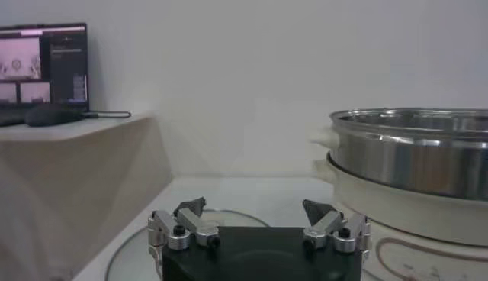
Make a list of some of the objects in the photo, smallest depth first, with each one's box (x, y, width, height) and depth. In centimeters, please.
1. stainless steel steamer pot: [318, 108, 170, 93], 28.0 cm
2. white electric cooker: [313, 108, 175, 173], 28.7 cm
3. white electric cooker: [104, 209, 164, 72], 42.0 cm
4. black computer mouse: [25, 104, 60, 23], 49.7 cm
5. black laptop: [0, 24, 89, 102], 73.7 cm

